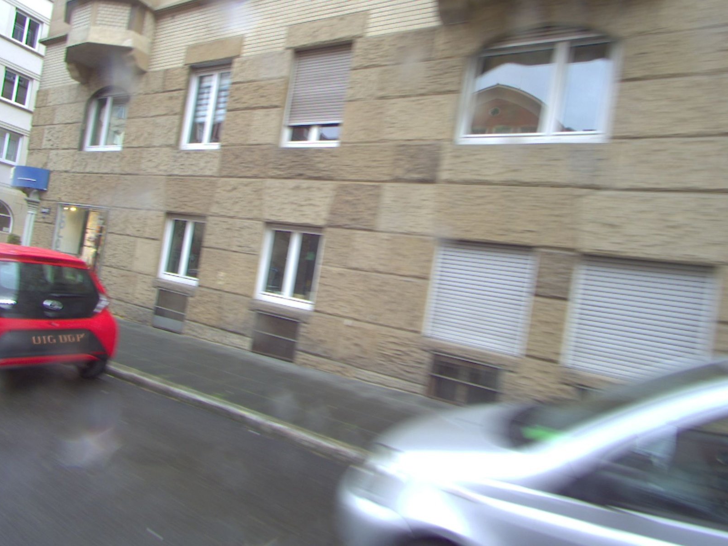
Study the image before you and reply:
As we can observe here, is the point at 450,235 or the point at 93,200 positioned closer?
the point at 450,235

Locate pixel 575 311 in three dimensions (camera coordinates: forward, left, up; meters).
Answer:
(5.71, -2.68, -0.47)

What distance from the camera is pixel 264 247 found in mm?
8408

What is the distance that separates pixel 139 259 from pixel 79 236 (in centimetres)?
391

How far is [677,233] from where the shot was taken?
519 centimetres

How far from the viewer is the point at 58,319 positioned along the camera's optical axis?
15.6 feet

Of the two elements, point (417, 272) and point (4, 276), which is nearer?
point (4, 276)

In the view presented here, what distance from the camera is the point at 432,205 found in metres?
6.68

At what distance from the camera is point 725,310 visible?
16.0 ft

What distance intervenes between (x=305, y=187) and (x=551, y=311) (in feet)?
14.6

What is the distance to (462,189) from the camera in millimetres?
6507

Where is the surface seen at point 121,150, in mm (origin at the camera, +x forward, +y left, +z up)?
(10784, 5825, 2825)

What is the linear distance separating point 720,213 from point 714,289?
812mm

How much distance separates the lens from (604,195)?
18.2ft

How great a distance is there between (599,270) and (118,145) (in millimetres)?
11057

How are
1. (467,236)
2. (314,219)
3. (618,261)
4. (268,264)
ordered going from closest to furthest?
(618,261)
(467,236)
(314,219)
(268,264)

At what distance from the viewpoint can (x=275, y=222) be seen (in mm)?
8185

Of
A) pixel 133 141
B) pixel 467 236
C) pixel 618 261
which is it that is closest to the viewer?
pixel 618 261

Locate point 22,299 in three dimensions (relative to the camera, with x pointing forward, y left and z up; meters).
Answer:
(4.49, 3.46, -0.26)

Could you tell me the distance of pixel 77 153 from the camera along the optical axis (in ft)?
38.6

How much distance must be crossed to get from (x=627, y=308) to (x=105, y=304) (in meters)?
6.25

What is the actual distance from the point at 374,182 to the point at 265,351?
3499mm

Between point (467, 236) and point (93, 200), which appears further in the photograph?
point (93, 200)
